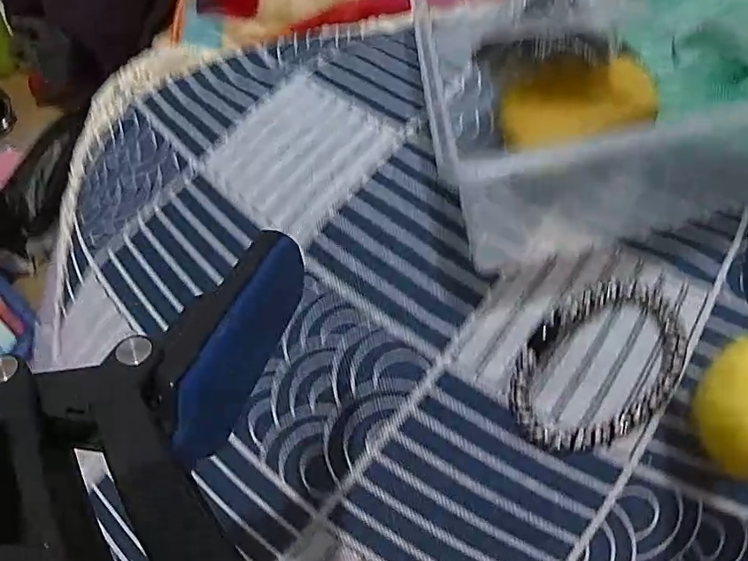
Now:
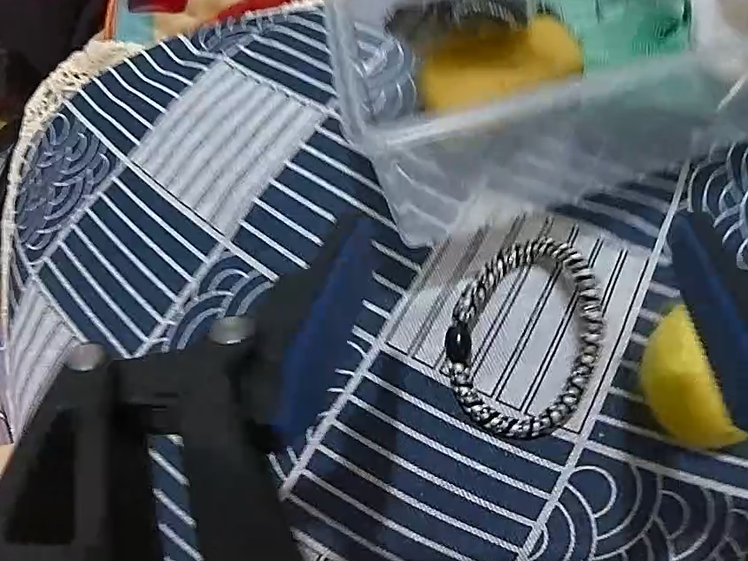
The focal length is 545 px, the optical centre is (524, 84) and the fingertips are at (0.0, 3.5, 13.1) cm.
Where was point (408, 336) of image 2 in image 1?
[473, 357]
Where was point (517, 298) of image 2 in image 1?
[580, 327]
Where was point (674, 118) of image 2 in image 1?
[740, 160]
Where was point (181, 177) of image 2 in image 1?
[256, 187]
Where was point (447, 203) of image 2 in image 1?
[520, 231]
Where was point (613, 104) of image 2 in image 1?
[685, 147]
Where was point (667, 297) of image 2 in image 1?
[722, 335]
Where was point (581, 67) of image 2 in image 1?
[655, 108]
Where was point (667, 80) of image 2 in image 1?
[739, 129]
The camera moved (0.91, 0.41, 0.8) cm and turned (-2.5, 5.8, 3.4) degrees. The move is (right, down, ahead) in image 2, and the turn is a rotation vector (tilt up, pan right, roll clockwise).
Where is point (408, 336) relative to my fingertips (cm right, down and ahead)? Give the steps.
In image 1: (473, 357)
Lens distortion: too large to triangulate
Estimated depth ≈ 16.6 cm
Right of the camera ≈ -3.9 cm
Down from the camera ≈ 8.5 cm
From the fingertips = (right, down, depth) − fingertips = (-3.9, 8.5, 16.6) − (0.0, 3.5, 13.1) = (-3.9, 5.0, 3.5) cm
If I closed now, would that point be between the fingertips? no
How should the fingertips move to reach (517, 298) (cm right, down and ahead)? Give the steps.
In image 1: (580, 327)
Lens distortion: too large to triangulate
Estimated depth ≈ 17.8 cm
Right of the camera ≈ -0.2 cm
Down from the camera ≈ 7.4 cm
From the fingertips = (right, down, depth) − fingertips = (-0.2, 7.4, 17.8) − (0.0, 3.5, 13.1) = (-0.2, 3.9, 4.7) cm
If I closed now, would that point be between the fingertips? no
